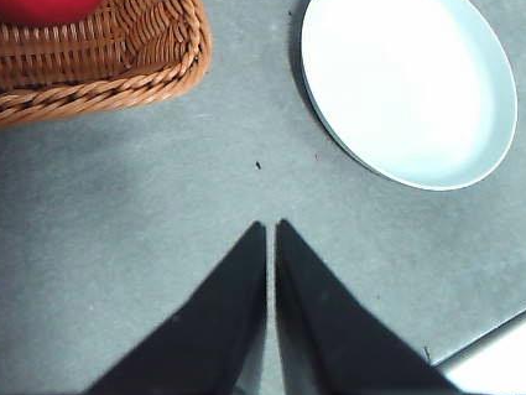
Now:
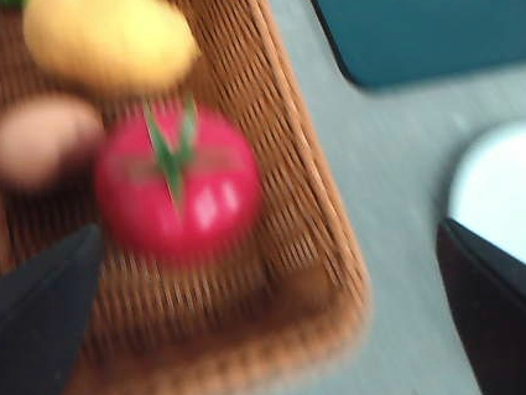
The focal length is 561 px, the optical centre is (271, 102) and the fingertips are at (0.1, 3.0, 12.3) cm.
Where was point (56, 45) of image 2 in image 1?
out of view
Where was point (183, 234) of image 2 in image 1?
out of view
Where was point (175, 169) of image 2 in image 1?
out of view
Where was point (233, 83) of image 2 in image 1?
out of view
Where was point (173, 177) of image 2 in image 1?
out of view
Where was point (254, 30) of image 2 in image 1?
out of view
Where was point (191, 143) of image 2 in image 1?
out of view
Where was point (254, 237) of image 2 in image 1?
[115, 19]
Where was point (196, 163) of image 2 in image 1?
out of view
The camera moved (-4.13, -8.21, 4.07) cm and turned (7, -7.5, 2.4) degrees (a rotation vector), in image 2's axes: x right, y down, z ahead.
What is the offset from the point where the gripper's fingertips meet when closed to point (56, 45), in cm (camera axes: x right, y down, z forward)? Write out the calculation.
Match in image 1: out of view, so can't triangulate
Depth ≈ 30.8 cm
Right of the camera = (x - centre x) × depth / focal length = (56 - 271) × 30.8 / 561 = -11.8 cm
Down from the camera = (y - centre y) × depth / focal length = (45 - 102) × 30.8 / 561 = -3.1 cm
Offset = (right, down, depth) - fingertips = (-11.8, -3.1, 30.8) - (0.1, 3.0, 12.3) = (-11.9, -6.1, 18.5) cm
Between the fingers? no
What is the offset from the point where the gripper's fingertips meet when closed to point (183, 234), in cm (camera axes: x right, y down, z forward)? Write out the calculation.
Match in image 1: out of view, so can't triangulate
Depth ≈ 26.2 cm
Right of the camera = (x - centre x) × depth / focal length = (183 - 271) × 26.2 / 561 = -4.1 cm
Down from the camera = (y - centre y) × depth / focal length = (234 - 102) × 26.2 / 561 = 6.2 cm
Offset = (right, down, depth) - fingertips = (-4.1, 6.2, 26.2) - (0.1, 3.0, 12.3) = (-4.2, 3.2, 13.9) cm
Between the fingers? no
